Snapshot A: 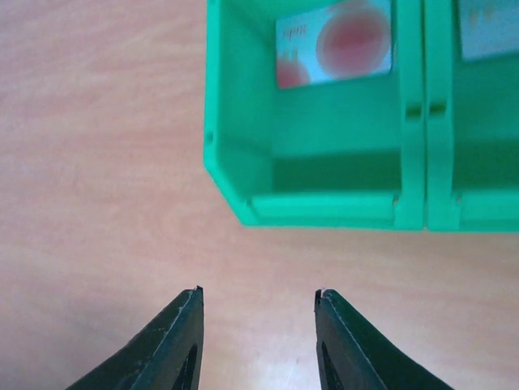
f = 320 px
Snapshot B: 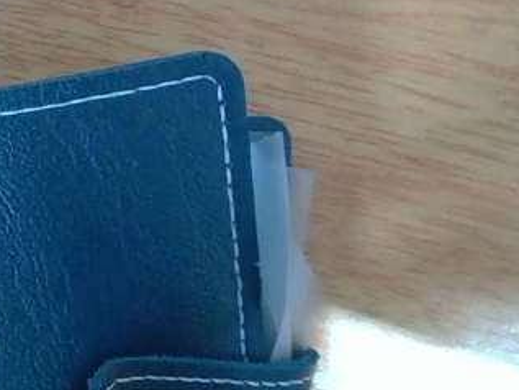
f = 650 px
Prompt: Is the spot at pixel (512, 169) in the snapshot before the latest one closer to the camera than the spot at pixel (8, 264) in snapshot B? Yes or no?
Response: no

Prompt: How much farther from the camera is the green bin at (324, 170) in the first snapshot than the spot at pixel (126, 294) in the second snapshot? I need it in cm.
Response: 15.6cm

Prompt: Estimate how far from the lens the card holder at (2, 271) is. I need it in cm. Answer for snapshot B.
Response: approximately 7.9cm

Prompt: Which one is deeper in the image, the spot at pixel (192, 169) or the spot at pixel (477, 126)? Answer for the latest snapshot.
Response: the spot at pixel (477, 126)

